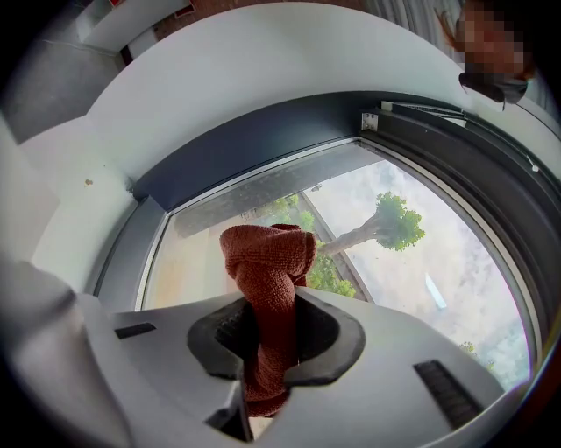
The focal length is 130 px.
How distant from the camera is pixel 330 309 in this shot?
64 millimetres

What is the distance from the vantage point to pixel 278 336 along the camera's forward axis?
2.77 inches

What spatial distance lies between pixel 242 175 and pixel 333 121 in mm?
255

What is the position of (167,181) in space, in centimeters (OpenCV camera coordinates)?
(-26.5, -9.2, 25.2)

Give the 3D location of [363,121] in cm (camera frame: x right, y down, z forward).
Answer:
(21.4, -25.5, 25.9)

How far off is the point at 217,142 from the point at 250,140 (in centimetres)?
7.0

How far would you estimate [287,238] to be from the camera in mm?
90

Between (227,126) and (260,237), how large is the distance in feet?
0.882

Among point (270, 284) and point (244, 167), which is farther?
point (244, 167)

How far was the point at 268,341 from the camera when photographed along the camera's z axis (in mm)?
69

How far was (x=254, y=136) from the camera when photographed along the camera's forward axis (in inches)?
9.99

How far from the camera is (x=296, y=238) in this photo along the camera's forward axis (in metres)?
0.090

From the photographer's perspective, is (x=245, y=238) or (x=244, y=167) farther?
(x=244, y=167)

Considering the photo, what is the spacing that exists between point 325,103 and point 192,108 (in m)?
0.289

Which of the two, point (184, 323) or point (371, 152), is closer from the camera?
point (184, 323)

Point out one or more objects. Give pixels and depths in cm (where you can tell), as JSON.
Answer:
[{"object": "glass", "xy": [394, 255]}, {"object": "rust-red cloth", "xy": [267, 272], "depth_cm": 8.0}]

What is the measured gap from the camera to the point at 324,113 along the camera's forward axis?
24.6cm

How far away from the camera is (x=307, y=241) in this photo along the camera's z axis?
0.294 feet
